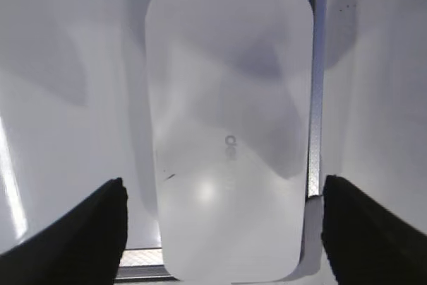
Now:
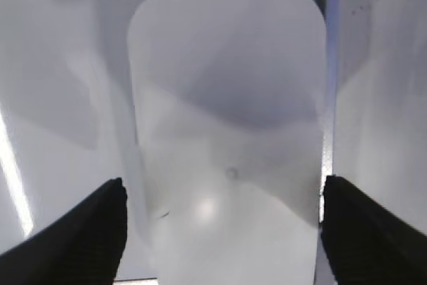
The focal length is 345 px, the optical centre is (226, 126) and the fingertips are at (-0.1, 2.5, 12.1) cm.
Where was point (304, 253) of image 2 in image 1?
[291, 223]
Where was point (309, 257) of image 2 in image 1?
[296, 226]
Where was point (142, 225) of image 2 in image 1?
[148, 191]
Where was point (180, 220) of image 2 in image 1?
[182, 182]
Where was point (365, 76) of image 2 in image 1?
[349, 65]
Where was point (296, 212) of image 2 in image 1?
[285, 179]
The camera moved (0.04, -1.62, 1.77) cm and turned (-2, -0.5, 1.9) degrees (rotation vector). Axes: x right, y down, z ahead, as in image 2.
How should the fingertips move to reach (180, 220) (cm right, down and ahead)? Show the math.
In image 1: (182, 182)
Lens distortion: small
With the camera's turn undone = (182, 182) rotated by (2, 0.5, -1.9) degrees = (187, 171)
Parallax in y = 171 - 220 = -49 px
Pixels from centre = 171 - 126 = 45 px
Depth = (focal length × move down - pixels from centre × move ahead) / parallax = (345 × (-1.62) - 45 × 1.77) / (-49) = (-558.9 - 79.65) / (-49) = -638.55 / (-49) = 13.0 cm
Right of the camera = (x - centre x) × depth / focal length = (180 - 226) × 13.0 / 345 = -1.7 cm
Down from the camera = (y - centre y) × depth / focal length = (220 - 126) × 13.0 / 345 = 3.5 cm
From the fingertips = (right, down, depth) - fingertips = (-1.7, 3.5, 13.0) - (-0.1, 2.5, 12.1) = (-1.6, 1.0, 0.9) cm
Would closing now pinch that exact spot? maybe
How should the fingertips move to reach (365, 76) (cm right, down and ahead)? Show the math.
In image 1: (349, 65)
Lens distortion: small
With the camera's turn undone = (349, 65) rotated by (2, 0.5, -1.9) degrees = (351, 48)
Parallax in y = 48 - 76 = -28 px
Pixels from centre = 48 - 126 = -78 px
Depth = (focal length × move down - pixels from centre × move ahead) / parallax = (345 × (-1.62) - (-78) × 1.77) / (-28) = (-558.9 - (-138.06)) / (-28) = -420.84 / (-28) = 15.0 cm
Right of the camera = (x - centre x) × depth / focal length = (365 - 226) × 15.0 / 345 = 6.0 cm
Down from the camera = (y - centre y) × depth / focal length = (76 - 126) × 15.0 / 345 = -2.2 cm
From the fingertips = (right, down, depth) - fingertips = (6.0, -2.2, 15.0) - (-0.1, 2.5, 12.1) = (6.1, -4.7, 2.9) cm
Would closing now pinch that exact spot? no
